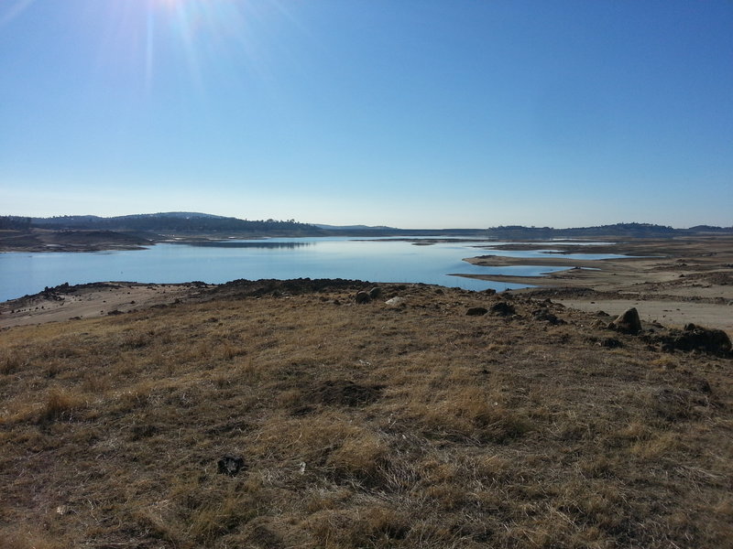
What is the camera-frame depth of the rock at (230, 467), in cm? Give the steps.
Edges: (216, 465), (244, 465)
True size across the line of sight ~ 30.0 cm
Apparent size = 244 - 216 = 28 px
Focal length ~ 420 px
Depth = focal length * true size / apparent size = 420 * 30.0 / 28 = 450.0 cm
